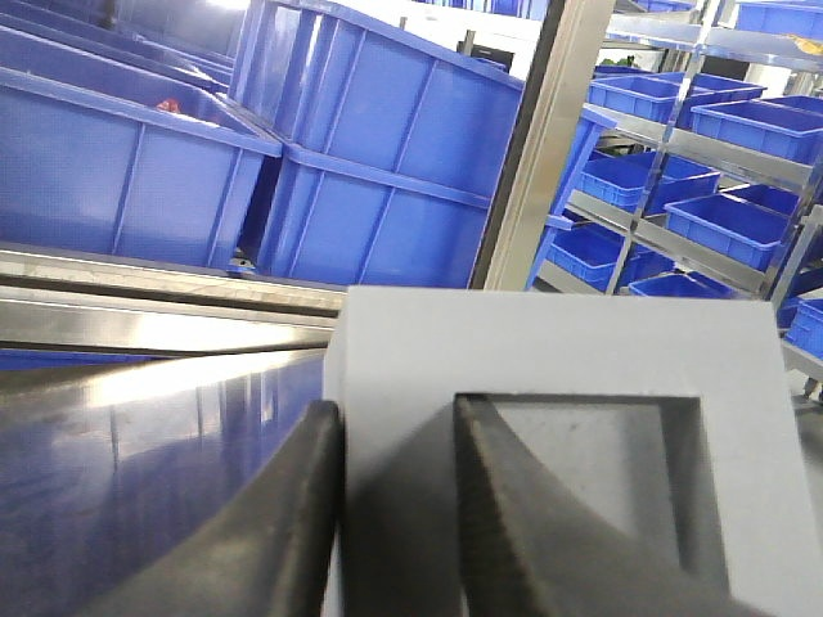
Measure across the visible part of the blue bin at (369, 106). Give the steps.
Physical size ≈ 15.7 cm
Edges: (353, 161), (393, 27)
Apparent size = √((393 − 353)² + (161 − 27)²) = 140 px
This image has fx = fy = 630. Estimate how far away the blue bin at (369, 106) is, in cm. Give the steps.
Depth = focal length × physical size ÷ apparent size = 630 × 15.7 ÷ 140 = 70.7 cm
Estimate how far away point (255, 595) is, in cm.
6.1
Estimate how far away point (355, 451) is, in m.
0.115
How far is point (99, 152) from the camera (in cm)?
62.6
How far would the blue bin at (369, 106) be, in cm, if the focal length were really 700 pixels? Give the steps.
Depth = focal length × physical size ÷ apparent size = 700 × 15.7 ÷ 140 = 78.5 cm
